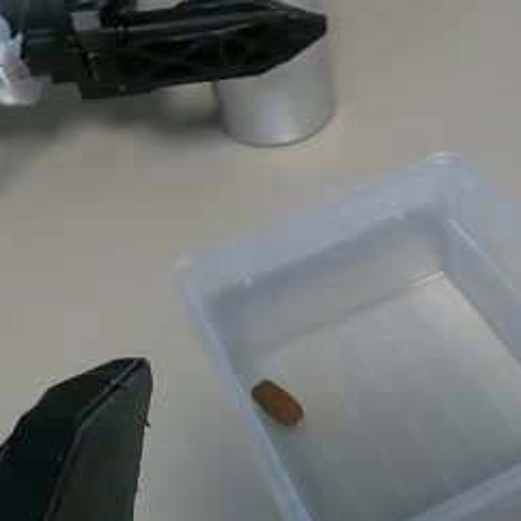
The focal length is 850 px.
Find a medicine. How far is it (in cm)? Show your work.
Position in the image: (278, 401)
Opposite edges: (257, 386), (298, 421)
Apparent span = √((298 − 257)² + (421 − 386)²) = 54 px
True span ≈ 2.0 cm
Distance from the camera = focal length × true span ÷ apparent span = 850 × 2.0 ÷ 54 = 31.5 cm
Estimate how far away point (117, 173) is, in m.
0.403
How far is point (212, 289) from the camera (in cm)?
30.0
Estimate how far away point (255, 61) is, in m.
0.334
